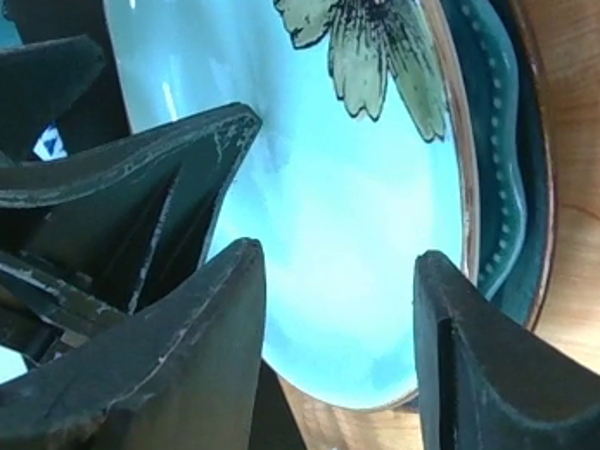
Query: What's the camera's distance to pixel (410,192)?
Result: 203 mm.
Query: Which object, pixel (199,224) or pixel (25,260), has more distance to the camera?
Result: Pixel (199,224).
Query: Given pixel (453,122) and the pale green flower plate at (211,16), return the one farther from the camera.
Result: The pale green flower plate at (211,16).
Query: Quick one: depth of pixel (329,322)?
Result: 257 mm.
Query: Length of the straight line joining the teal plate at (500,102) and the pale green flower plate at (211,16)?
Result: 128 mm.
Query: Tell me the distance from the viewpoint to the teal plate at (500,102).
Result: 162 mm.
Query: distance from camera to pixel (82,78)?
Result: 303 mm.
